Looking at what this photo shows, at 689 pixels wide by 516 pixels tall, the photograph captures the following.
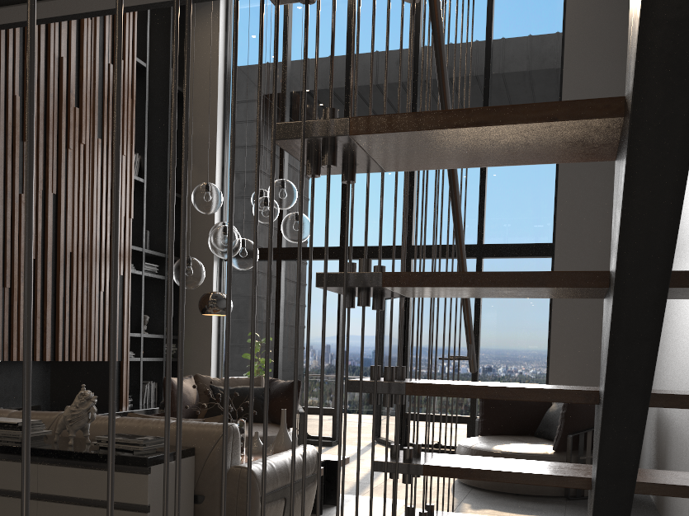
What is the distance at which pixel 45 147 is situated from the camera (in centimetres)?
707

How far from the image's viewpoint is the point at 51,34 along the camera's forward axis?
7.22 meters

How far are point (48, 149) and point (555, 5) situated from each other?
5845mm

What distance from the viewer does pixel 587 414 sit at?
602 cm

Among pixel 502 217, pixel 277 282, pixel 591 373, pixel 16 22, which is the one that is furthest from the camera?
pixel 277 282

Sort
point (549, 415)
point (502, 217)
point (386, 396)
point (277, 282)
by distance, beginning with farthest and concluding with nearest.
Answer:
point (277, 282) > point (502, 217) > point (549, 415) > point (386, 396)

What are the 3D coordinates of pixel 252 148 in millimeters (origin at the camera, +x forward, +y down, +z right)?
(9928, -1412, -1223)

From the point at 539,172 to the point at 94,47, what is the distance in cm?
504

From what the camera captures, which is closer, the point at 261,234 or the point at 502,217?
the point at 502,217

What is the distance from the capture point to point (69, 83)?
745 cm

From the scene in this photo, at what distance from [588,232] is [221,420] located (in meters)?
5.82

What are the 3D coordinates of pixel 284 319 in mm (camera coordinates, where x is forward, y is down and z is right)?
(9472, 802, -790)

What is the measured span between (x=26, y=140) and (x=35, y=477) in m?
2.97

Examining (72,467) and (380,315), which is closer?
(72,467)

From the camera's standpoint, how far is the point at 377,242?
922 cm

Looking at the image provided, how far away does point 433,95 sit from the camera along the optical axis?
365 inches

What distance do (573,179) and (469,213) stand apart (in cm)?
125

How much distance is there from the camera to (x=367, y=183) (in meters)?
1.52

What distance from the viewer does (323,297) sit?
49.5 inches

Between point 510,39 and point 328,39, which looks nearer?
point 510,39

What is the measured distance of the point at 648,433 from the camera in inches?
259

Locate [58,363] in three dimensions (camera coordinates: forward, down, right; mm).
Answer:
(7584, 1108, -3053)

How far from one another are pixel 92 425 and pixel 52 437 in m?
0.21
